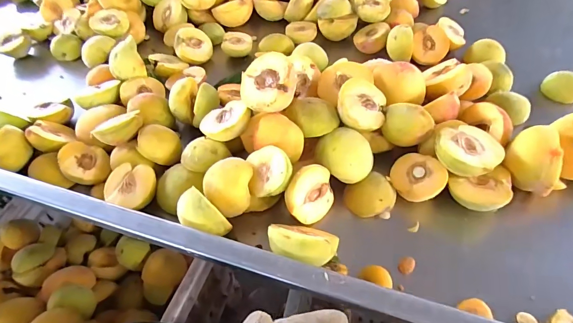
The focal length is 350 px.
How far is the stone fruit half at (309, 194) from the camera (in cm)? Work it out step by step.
Endpoints: (309, 164), (309, 225)
Real size ≈ 6.5 cm
Apparent size = 225 − 164 = 61 px
Depth = focal length × real size / apparent size = 350 × 6.5 / 61 = 37.3 cm
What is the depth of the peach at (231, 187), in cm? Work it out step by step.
Endpoints: (228, 157), (228, 217)
Real size ≈ 6.2 cm
Apparent size = 217 − 157 = 60 px
Depth = focal length × real size / apparent size = 350 × 6.2 / 60 = 36.2 cm
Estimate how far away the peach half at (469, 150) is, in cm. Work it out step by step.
Endpoints: (435, 151), (505, 151)
Real size ≈ 7.5 cm
Apparent size = 505 − 435 = 70 px
Depth = focal length × real size / apparent size = 350 × 7.5 / 70 = 37.5 cm
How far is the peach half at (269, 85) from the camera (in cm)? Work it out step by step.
Endpoints: (269, 52), (269, 112)
Real size ≈ 7.0 cm
Apparent size = 112 − 52 = 60 px
Depth = focal length × real size / apparent size = 350 × 7.0 / 60 = 40.8 cm
